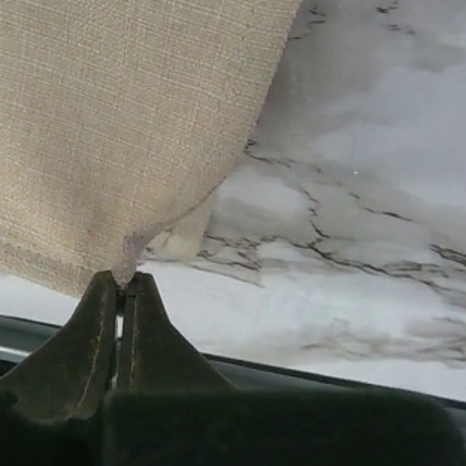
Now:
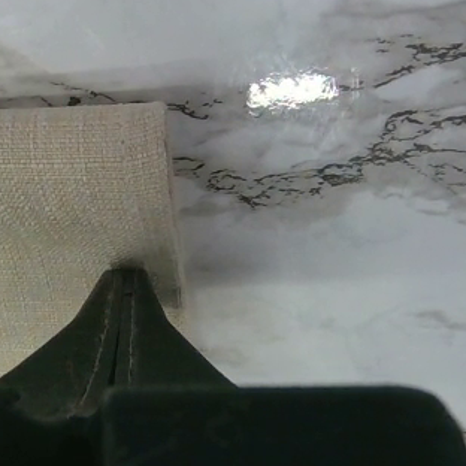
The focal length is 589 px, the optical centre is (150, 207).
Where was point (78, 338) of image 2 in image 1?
on the gripper
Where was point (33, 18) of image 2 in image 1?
out of view
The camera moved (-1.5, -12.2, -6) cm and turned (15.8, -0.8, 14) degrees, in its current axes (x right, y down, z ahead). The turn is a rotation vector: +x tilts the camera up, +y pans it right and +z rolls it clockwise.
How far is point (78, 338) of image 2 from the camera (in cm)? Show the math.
Same point in image 1: it moves with the camera, so can't triangulate
Depth ≈ 10.0 cm
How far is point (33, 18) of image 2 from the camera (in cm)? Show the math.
Same point in image 1: out of view, so can't triangulate
Depth ≈ 12.1 cm
